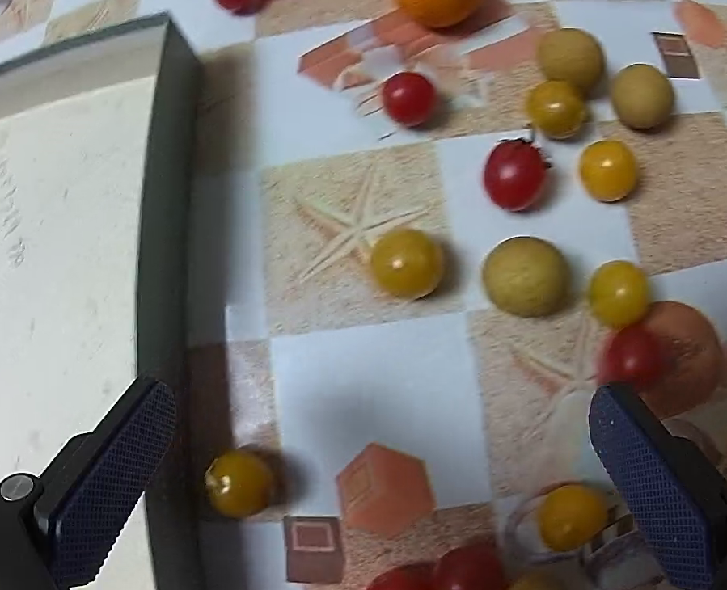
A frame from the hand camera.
Operator: Looking at this photo, what's the depth of the point at (25, 99)?
A: 29 cm
B: 14 cm
C: 20 cm
Robot: C
Operator: Can you tell how far the point at (60, 247) is from the camera?
A: 11 cm
B: 18 cm
Robot: B
Operator: camera to the point at (237, 228) distance pls
A: 4 cm
B: 2 cm
C: 8 cm
D: 18 cm
Robot: D
